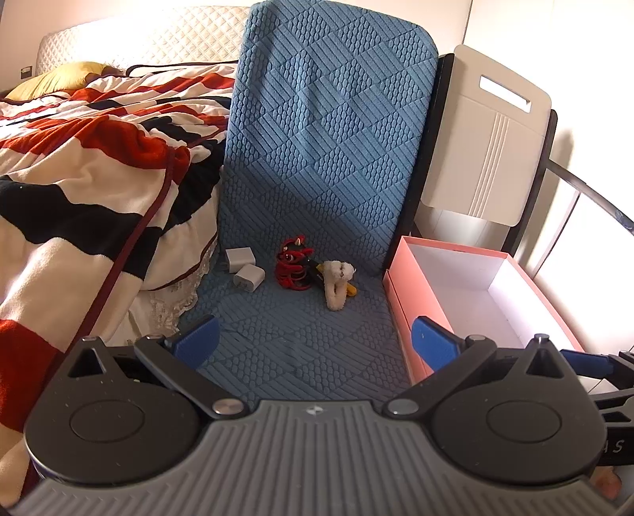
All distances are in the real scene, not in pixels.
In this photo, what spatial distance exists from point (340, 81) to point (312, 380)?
0.485 meters

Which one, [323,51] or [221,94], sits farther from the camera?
[221,94]

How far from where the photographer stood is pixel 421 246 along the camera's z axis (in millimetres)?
577

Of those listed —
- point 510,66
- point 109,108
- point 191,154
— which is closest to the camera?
point 191,154

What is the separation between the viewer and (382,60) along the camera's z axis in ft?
1.436

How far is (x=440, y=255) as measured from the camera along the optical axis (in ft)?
1.947

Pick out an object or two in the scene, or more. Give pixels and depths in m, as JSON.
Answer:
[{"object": "soft blanket", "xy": [99, 159], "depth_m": 0.343}, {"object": "fluffy white toy", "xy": [337, 282], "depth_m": 0.536}, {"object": "big bed", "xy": [79, 167], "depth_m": 0.318}, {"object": "blue mat", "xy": [317, 159], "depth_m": 0.526}]

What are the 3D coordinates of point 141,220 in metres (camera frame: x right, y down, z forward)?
(-0.217, -0.035, 0.321)

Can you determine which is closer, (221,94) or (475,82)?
(475,82)

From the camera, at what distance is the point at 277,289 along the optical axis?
0.543 m

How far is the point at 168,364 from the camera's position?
7.4cm

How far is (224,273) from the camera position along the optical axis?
21.23 inches

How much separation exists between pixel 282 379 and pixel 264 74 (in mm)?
495

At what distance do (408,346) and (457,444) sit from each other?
1.480ft

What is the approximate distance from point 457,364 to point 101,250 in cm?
32.4

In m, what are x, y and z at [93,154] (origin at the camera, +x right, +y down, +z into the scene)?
(-0.339, -0.144, 0.339)

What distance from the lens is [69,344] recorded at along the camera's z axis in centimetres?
18.4

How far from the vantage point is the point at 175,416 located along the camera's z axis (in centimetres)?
5.2
